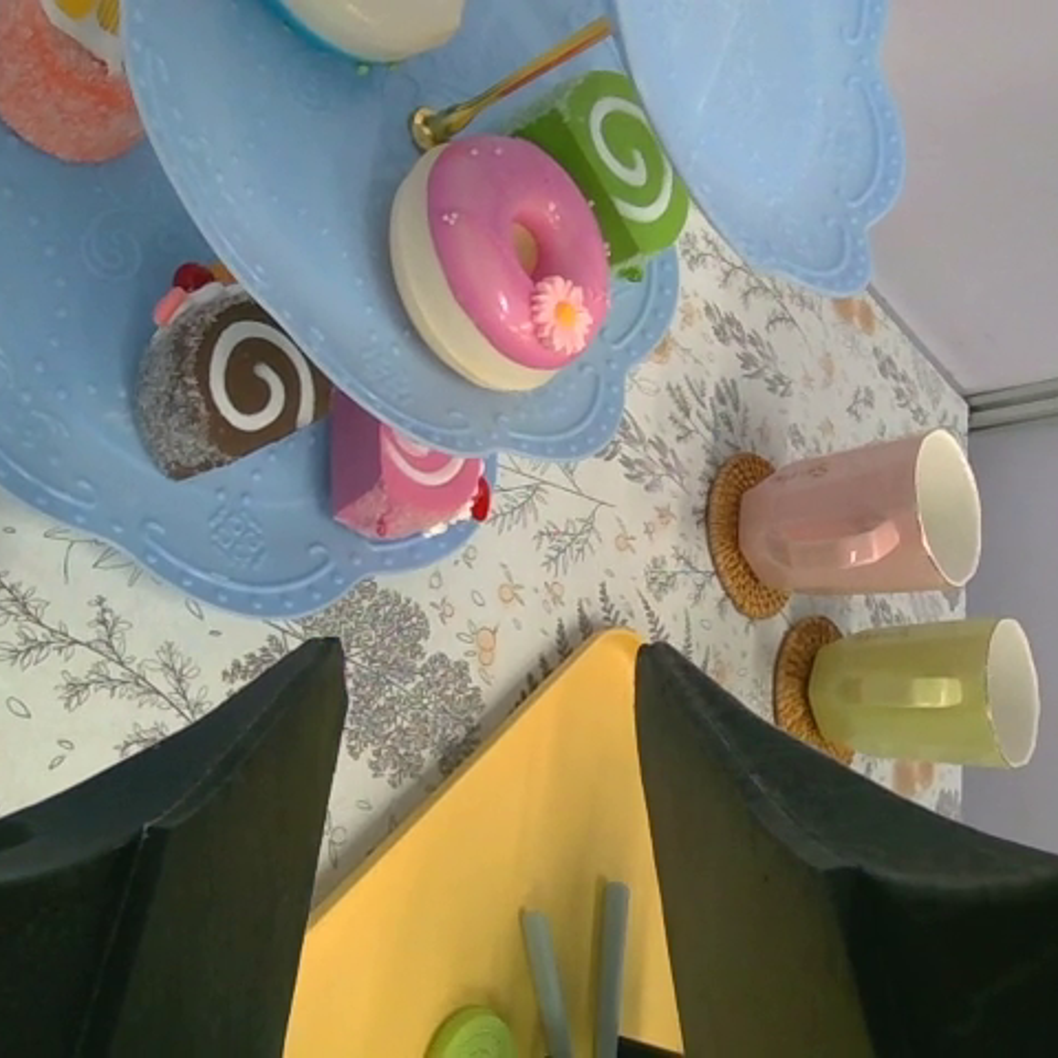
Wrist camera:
Input: Could you tell me whether the pink mug would fit into a gap 4 inches wide?
A) Yes
B) No
Output: A
Input: From where the camera stands, is the green cookie at (587, 126) or the yellow tray closer?
A) the yellow tray
B) the green cookie
Output: B
Input: Length of the pink mug?
A) 5 inches
B) 1 inch
C) 3 inches
D) 9 inches
Output: A
Input: Depth reading at the pink mug?
A) 78 inches
B) 38 inches
C) 19 inches
D) 159 inches
Output: C
